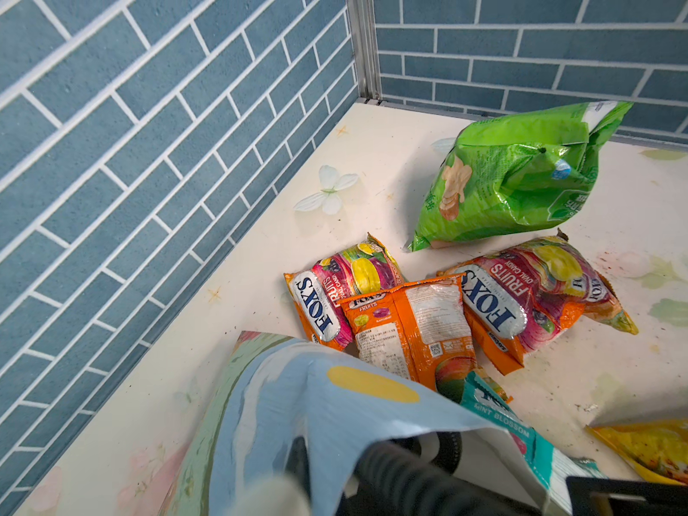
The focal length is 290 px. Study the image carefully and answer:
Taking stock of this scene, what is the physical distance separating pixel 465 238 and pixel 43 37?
0.458 metres

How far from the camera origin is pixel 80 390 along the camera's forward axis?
0.372 m

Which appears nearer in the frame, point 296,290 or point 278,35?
point 296,290

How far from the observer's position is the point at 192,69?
365mm

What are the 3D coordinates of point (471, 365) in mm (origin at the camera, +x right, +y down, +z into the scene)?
(117, 96, 283)

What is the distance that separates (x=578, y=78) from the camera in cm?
48.2

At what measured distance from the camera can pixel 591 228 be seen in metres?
0.383

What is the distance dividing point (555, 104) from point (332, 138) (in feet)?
1.178

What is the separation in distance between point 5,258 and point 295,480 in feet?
1.323

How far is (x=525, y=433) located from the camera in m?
0.240

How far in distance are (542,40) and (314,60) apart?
33.6 centimetres

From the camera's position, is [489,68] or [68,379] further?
[489,68]

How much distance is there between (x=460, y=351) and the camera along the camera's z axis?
0.289 m

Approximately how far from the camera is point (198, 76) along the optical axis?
374mm

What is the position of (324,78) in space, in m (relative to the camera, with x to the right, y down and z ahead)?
(-0.042, -0.310, 0.565)

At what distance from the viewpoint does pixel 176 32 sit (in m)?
0.337

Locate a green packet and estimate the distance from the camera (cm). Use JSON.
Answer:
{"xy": [517, 179], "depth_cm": 29.1}

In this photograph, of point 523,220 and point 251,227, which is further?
point 251,227
